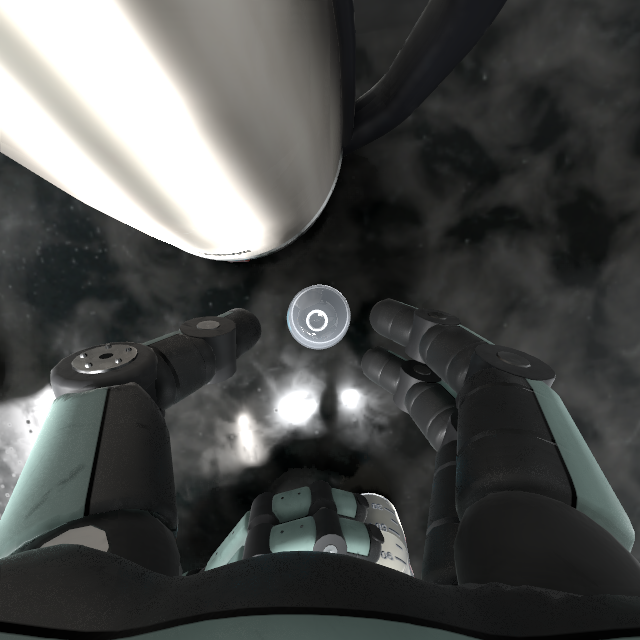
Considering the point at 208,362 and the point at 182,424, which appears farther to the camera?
the point at 182,424

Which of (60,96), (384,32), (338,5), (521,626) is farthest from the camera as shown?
(384,32)

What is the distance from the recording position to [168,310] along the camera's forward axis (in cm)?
22.0

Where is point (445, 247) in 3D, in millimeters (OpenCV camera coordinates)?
(99, -57, 207)

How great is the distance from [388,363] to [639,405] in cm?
23.6

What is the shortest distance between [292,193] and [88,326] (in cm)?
21.6

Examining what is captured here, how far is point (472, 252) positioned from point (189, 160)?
0.203 meters

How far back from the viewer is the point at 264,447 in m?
0.227

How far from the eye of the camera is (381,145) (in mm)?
202

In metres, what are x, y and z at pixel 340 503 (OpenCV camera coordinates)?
(0.015, 0.133, 0.191)

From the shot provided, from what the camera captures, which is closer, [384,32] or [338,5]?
[338,5]

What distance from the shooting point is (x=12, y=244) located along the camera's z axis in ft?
0.719

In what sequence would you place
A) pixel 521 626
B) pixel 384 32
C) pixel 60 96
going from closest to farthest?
1. pixel 521 626
2. pixel 60 96
3. pixel 384 32

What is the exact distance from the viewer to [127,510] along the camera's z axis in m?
0.050

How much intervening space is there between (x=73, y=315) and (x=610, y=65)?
459mm

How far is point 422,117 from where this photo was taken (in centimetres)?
20.0

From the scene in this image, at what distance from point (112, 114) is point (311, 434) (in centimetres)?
22.3

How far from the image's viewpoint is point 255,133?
0.087m

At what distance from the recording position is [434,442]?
4.30 inches

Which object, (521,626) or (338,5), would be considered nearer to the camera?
(521,626)

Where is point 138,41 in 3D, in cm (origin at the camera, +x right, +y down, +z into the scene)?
(-3.8, -5.8, 5.4)

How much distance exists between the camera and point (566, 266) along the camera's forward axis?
0.674ft

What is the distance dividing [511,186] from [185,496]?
0.373 meters
